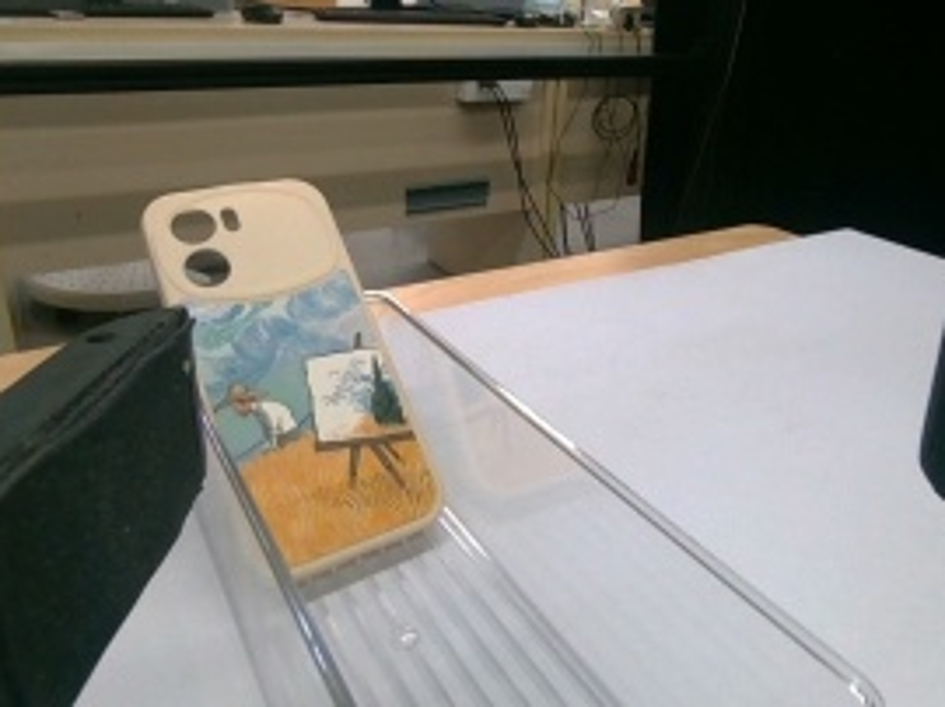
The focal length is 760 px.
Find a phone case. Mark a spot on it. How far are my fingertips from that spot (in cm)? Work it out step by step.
Where the fingertips would meet: pixel (545, 336), depth ~ 11.4 cm
Phone case: pixel (295, 372), depth ~ 30.1 cm
Ahead = object depth - fingertip depth = 30.1 - 11.4 = 18.7 cm
Right of the fingertips ~ -8.3 cm
Down from the fingertips ~ 2.7 cm
Total distance = sqrt(ahead**2 + right**2 + down**2) = sqrt(18.7**2 + (-8.3)**2 + 2.7**2) = 20.6 cm
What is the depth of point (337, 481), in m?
0.287
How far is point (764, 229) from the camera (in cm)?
80.8
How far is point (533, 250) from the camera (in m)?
1.932
